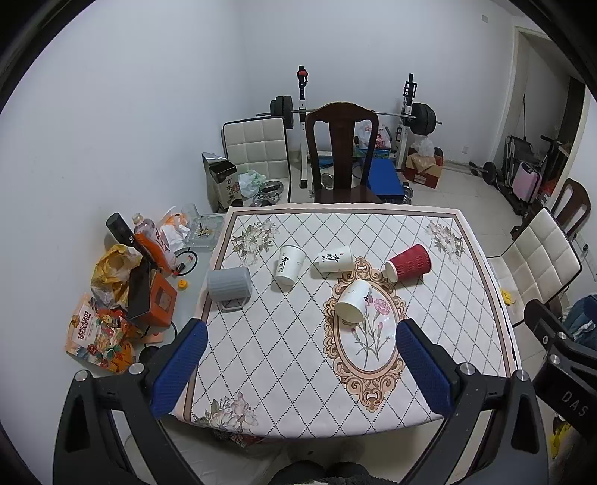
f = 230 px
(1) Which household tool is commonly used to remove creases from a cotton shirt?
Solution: A clothes iron
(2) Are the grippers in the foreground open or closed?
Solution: Both grippers appear to be open.
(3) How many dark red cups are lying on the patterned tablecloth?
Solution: There is one dark red cup on the tablecloth.
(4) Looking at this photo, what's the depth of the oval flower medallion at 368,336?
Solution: 0.507 m.
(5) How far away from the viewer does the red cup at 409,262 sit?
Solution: 0.551 m.
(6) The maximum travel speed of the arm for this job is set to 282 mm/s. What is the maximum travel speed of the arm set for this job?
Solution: The maximum travel speed of the arm is 282 mm/s.
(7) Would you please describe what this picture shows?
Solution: The picture shows a room seen from above a table with a patterned floral cloth and several cups on it, with two black gripper arms in the foreground and chairs and a barbell on a rack in the background.
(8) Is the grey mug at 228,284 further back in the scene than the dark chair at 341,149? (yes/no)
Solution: No.
